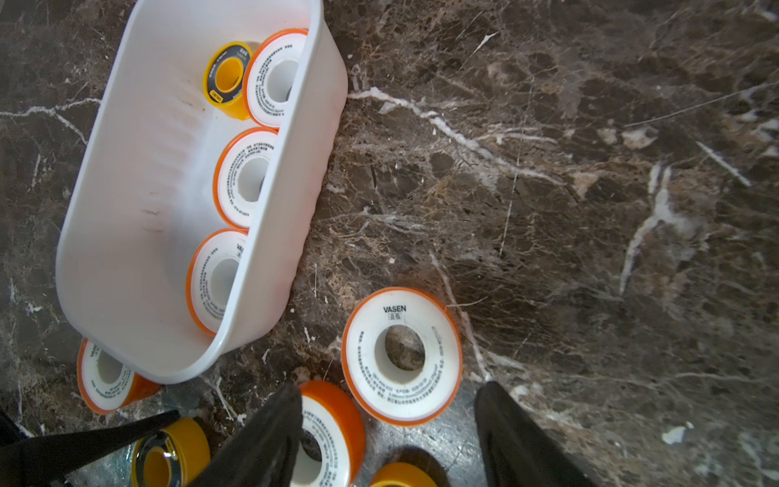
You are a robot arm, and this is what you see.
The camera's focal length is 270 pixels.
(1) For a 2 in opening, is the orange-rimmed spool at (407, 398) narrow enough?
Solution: No.
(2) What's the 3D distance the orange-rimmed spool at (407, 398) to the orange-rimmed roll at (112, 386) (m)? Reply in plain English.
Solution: The orange-rimmed spool at (407, 398) and the orange-rimmed roll at (112, 386) sit about 0.248 m from each other.
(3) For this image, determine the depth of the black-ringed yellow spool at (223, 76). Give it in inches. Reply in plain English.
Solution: The distance between the lens and the black-ringed yellow spool at (223, 76) is 8.9 in.
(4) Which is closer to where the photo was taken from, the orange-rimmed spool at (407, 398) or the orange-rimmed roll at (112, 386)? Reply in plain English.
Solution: From the camera's viewpoint, the closer of the orange-rimmed spool at (407, 398) and the orange-rimmed roll at (112, 386) is the orange-rimmed spool.
